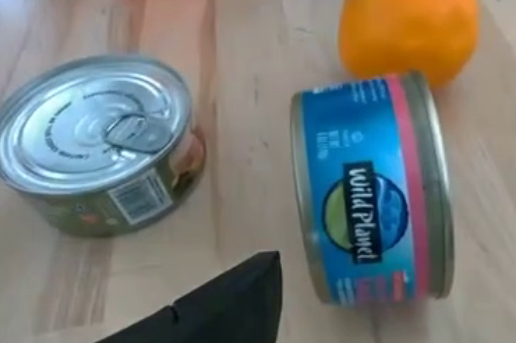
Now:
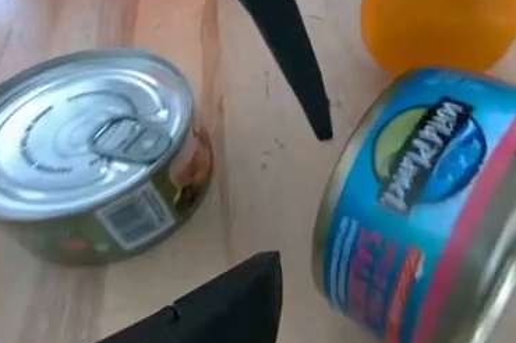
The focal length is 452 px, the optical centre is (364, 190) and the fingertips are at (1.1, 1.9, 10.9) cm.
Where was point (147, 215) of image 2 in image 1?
[149, 196]
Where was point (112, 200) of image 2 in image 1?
[121, 182]
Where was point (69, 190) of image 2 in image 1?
[85, 173]
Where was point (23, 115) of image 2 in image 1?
[46, 108]
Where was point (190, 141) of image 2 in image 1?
[187, 136]
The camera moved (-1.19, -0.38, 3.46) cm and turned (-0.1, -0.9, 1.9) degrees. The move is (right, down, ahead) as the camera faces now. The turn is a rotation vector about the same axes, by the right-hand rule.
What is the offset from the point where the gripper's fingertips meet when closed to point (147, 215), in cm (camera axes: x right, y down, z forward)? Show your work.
In image 1: (149, 196)
Lens distortion: small
Without the rotation = (149, 196) rotated by (0.1, 0.9, -1.9) degrees = (158, 202)
Shift in y = 202 − 215 = -13 px
Pixels from centre = 202 − 190 = 12 px
Depth = (focal length × move down − pixels from centre × move ahead) ÷ shift = (452 × (-0.38) − 12 × 3.46) ÷ (-13) = (-171.76 − 41.52) ÷ (-13) = -213.28 ÷ (-13) = 16.4 cm
Right of the camera = (x − centre x) × depth ÷ focal length = (147 − 364) × 16.4 ÷ 452 = -7.9 cm
Down from the camera = (y − centre y) × depth ÷ focal length = (215 − 190) × 16.4 ÷ 452 = 0.9 cm
From the fingertips = (right, down, depth) − fingertips = (-7.9, 0.9, 16.4) − (1.1, 1.9, 10.9) = (-9.0, -1.0, 5.5) cm
Between the fingers? no
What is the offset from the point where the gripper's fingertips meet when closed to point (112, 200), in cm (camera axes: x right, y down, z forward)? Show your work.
In image 1: (121, 182)
Lens distortion: small
Without the rotation = (121, 182) rotated by (0.1, 0.9, -1.9) degrees = (130, 189)
Shift in x = 130 − 112 = 18 px
Pixels from centre = 130 − 364 = -234 px
Depth = (focal length × move right − pixels from centre × move ahead) ÷ shift = (452 × (-1.19) − (-234) × 3.46) ÷ 18 = (-537.88 − (-809.64)) ÷ 18 = 271.76 ÷ 18 = 15.1 cm
Right of the camera = (x − centre x) × depth ÷ focal length = (112 − 364) × 15.1 ÷ 452 = -8.4 cm
Down from the camera = (y − centre y) × depth ÷ focal length = (200 − 190) × 15.1 ÷ 452 = 0.3 cm
From the fingertips = (right, down, depth) − fingertips = (-8.4, 0.3, 15.1) − (1.1, 1.9, 10.9) = (-9.5, -1.6, 4.2) cm
Between the fingers? no
